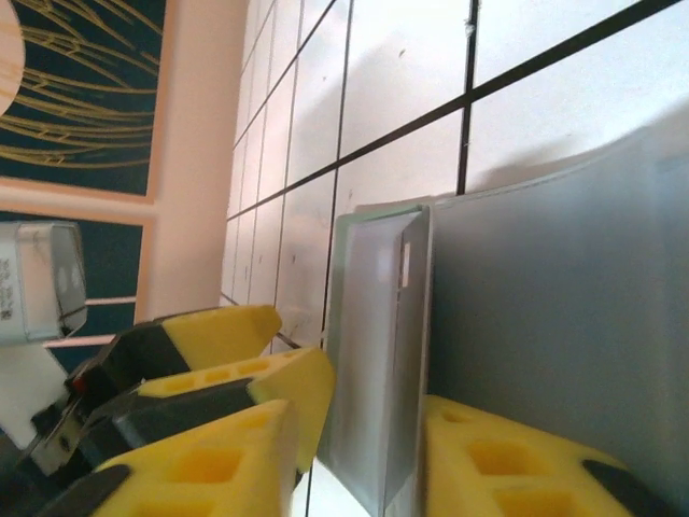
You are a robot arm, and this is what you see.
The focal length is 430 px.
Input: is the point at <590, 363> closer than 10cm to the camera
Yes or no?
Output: yes
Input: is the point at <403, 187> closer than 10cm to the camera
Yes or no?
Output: no
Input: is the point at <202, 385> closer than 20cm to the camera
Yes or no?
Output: yes
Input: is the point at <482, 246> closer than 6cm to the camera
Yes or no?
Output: no
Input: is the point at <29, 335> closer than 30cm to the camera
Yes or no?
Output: yes
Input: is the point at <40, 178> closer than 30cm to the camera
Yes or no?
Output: no
